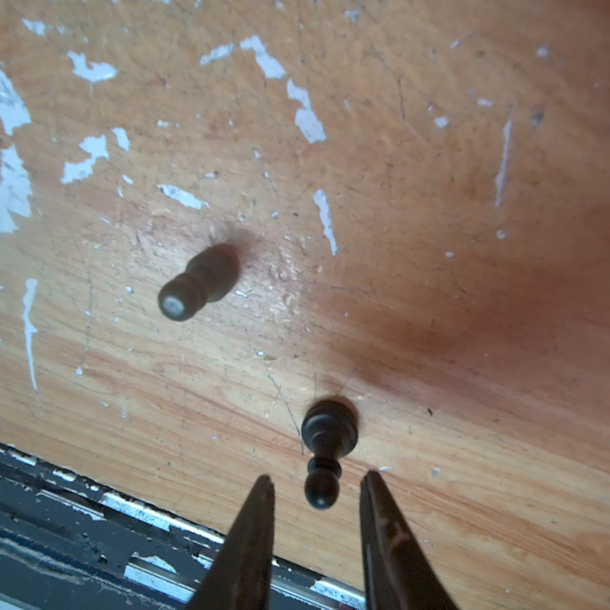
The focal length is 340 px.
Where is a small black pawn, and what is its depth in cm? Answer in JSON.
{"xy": [328, 430], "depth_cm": 12.2}
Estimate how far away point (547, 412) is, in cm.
11.9
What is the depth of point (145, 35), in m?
0.096
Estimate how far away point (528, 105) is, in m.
0.090
